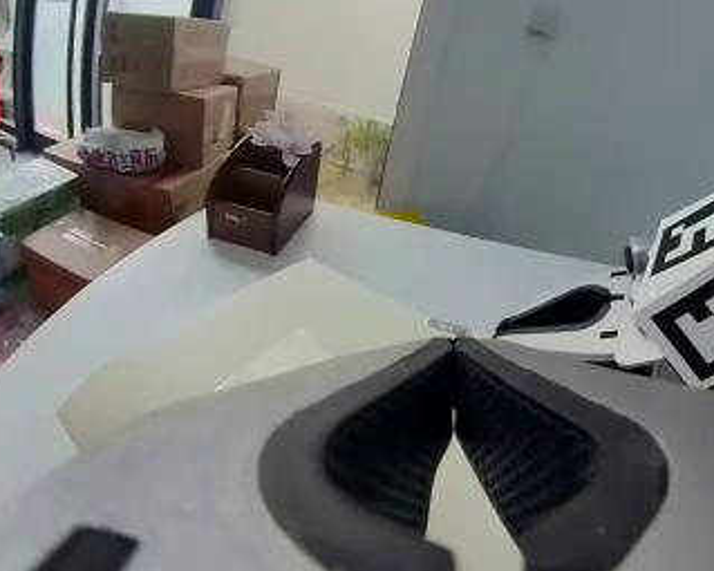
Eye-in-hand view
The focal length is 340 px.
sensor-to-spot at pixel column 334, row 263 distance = 46.2 cm
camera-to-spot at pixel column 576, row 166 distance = 88.8 cm
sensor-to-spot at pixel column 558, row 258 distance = 54.9 cm
